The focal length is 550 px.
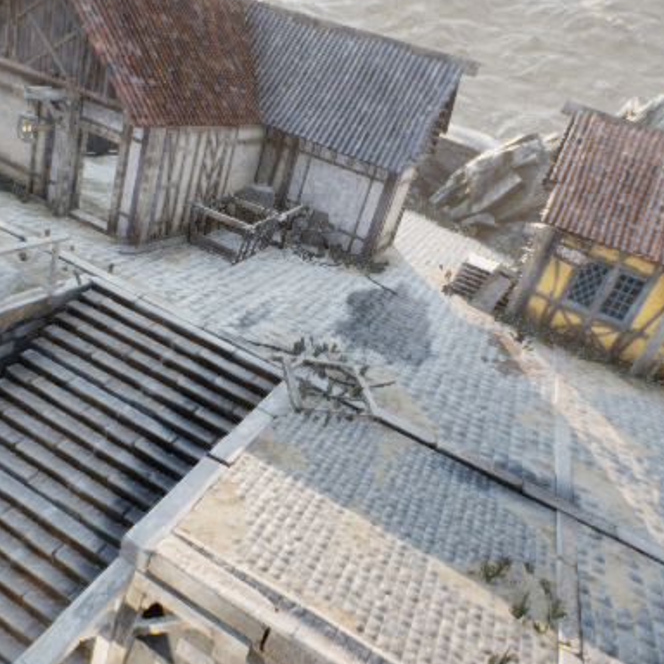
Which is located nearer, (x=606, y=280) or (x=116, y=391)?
(x=116, y=391)

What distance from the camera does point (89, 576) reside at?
821 cm

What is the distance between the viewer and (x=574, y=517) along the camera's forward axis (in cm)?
899

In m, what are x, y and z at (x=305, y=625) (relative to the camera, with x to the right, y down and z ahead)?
(-0.30, 2.98, 6.03)

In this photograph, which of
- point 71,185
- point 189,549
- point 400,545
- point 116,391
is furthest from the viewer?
point 71,185

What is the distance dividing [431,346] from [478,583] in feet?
20.2

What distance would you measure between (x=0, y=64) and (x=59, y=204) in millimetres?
3586

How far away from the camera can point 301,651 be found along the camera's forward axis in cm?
583

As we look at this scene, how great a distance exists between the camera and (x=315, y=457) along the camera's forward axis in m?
8.36

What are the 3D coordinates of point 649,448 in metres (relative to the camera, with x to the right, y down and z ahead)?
(6.32, 2.27, 11.79)

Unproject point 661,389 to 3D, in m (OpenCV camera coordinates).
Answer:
(8.30, 1.38, 14.75)

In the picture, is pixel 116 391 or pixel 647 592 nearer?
pixel 647 592

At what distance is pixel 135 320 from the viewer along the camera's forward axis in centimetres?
1022

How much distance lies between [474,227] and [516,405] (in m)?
13.4

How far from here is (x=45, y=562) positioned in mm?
8364

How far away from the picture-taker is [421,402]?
1058 centimetres

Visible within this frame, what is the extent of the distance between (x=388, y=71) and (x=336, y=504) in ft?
40.3

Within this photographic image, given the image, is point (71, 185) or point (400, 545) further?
point (71, 185)

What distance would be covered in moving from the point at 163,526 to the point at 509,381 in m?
8.42

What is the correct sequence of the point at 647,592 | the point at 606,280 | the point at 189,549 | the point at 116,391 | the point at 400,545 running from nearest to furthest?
the point at 189,549 → the point at 400,545 → the point at 647,592 → the point at 116,391 → the point at 606,280

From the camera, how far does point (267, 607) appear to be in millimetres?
6065

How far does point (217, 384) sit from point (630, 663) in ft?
22.0

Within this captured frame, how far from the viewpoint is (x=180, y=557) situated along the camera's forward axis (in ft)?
20.4
